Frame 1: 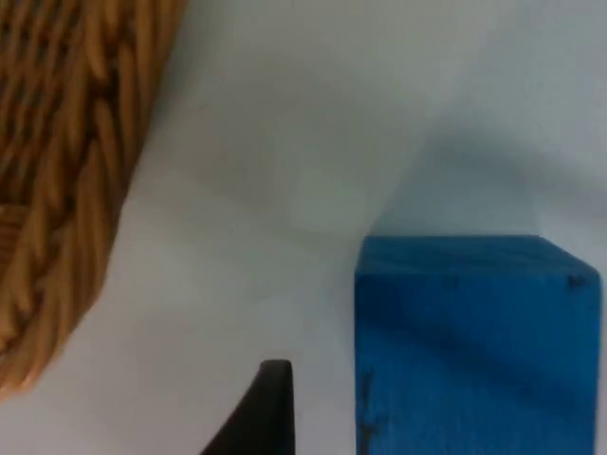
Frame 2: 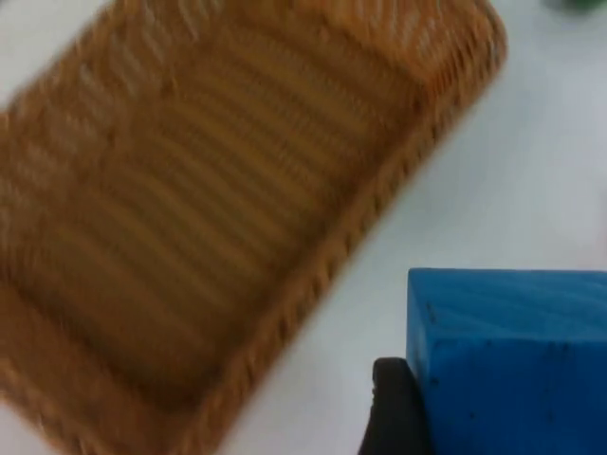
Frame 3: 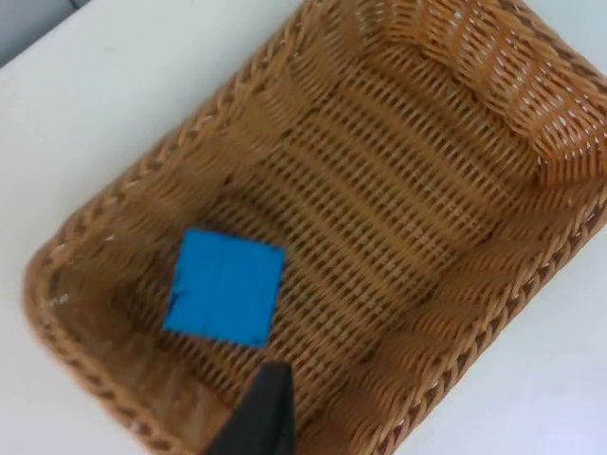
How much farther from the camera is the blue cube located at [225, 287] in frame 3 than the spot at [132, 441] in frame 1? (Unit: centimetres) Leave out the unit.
9
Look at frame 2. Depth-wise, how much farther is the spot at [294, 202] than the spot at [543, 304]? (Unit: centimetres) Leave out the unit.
23
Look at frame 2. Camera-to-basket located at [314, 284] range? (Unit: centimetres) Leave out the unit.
26
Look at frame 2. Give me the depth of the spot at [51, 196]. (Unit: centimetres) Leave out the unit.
33
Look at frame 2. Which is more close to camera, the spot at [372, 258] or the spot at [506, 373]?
spot at [506, 373]
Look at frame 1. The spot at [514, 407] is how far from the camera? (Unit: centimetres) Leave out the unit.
12
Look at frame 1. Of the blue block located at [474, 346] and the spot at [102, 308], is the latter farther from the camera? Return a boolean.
True
